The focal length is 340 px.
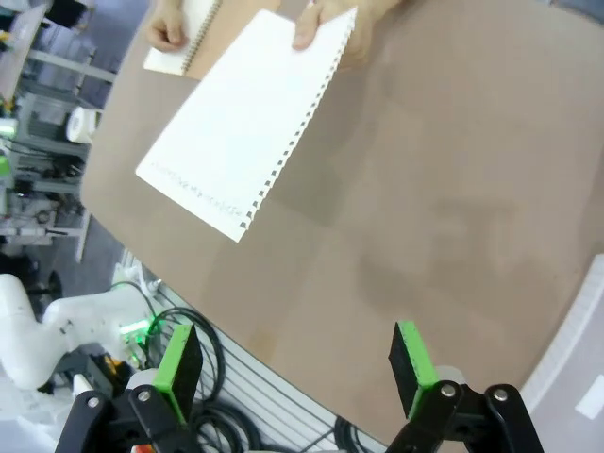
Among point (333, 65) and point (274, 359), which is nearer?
point (333, 65)

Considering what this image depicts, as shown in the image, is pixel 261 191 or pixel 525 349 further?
pixel 525 349

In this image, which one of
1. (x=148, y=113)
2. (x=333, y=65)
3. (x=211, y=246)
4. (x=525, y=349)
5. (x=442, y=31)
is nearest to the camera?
(x=333, y=65)

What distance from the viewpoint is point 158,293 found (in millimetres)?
747

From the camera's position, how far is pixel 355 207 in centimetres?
39.4

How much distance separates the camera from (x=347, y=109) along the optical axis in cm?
39.9

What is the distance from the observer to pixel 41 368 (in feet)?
1.54

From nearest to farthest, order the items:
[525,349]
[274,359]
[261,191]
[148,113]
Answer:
1. [261,191]
2. [525,349]
3. [274,359]
4. [148,113]

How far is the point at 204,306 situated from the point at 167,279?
91mm

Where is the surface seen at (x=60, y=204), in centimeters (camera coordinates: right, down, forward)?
(-203.7, -26.1, 238.6)

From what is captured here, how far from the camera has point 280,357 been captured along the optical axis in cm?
43.8

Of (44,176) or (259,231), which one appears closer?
(259,231)

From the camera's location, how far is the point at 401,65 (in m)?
0.37

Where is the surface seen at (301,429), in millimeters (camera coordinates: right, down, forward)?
(-1, 371, 582)

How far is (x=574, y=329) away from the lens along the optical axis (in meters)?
0.27

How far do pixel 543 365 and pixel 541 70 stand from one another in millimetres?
328

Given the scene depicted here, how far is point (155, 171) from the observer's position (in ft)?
0.90

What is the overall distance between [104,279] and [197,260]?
2008mm

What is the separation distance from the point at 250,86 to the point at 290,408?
0.55m

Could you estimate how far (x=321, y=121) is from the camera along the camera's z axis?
1.361 ft

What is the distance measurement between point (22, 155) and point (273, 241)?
6.549ft

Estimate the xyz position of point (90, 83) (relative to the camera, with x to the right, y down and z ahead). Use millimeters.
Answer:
(-1890, -1352, 2433)

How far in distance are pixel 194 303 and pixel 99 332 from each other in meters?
0.33
